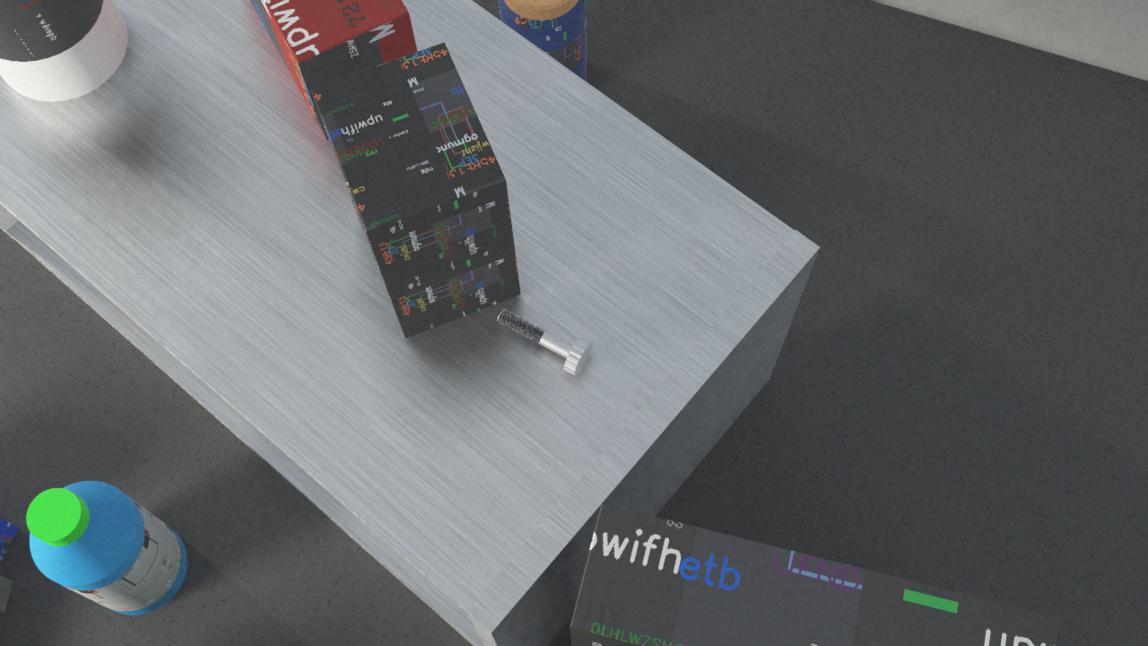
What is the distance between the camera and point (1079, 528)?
33.04 inches

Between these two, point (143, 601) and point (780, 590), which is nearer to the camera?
point (780, 590)

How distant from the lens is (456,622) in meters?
0.805

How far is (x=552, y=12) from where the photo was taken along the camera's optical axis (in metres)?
0.847

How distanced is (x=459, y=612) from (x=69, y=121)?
37.6 cm

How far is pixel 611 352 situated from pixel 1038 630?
0.246 meters

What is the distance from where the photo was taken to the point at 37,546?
72.8 cm

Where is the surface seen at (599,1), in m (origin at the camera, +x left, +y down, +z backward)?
(-0.020, -0.253, -1.002)

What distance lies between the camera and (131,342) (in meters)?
0.890

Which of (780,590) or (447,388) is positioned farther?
(447,388)

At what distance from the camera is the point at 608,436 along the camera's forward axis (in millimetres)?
648

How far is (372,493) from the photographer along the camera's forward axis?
639 mm

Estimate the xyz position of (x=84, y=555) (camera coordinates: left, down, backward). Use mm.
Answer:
(277, 132, -721)

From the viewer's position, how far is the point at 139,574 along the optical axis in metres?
0.766

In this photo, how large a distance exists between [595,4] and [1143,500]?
53.8 centimetres

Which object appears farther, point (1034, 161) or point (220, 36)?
point (1034, 161)

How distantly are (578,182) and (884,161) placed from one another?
1.097 ft

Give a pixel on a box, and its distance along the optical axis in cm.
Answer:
(423, 187), 55.9 cm
